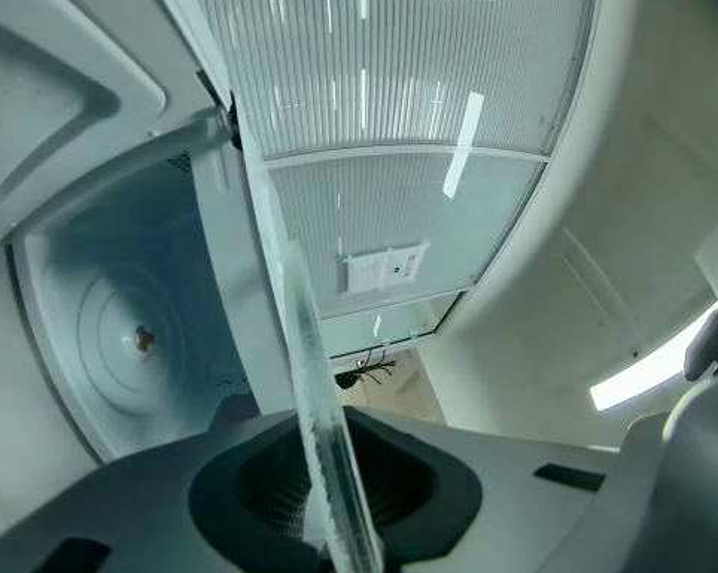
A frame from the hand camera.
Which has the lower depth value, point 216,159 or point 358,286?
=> point 216,159
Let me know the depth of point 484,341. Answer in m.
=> approx. 2.70 m
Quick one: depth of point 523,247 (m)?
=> approx. 1.65 m
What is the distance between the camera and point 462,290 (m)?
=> approx. 1.92 m
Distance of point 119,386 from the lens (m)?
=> approx. 0.15 m
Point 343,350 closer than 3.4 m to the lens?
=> yes
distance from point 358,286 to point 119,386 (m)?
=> approx. 1.27 m
